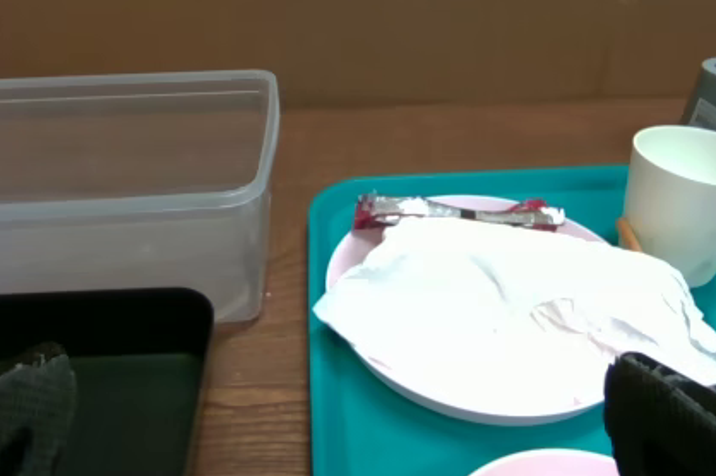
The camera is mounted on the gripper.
- gripper tip distance to the white napkin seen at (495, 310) (inches): 8.7
- L/R of the teal tray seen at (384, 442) w.r.t. gripper: right
- the larger pink plate seen at (350, 250) lateral offset from the gripper axis (inches; count left as positive): -0.2
- jaw tips to the larger pink plate seen at (350, 250) forward along the tool axis (inches): 9.0
- lens-to-teal tray distance (inches): 10.4
- Camera frame vertical offset sign from the gripper axis for the teal tray: down
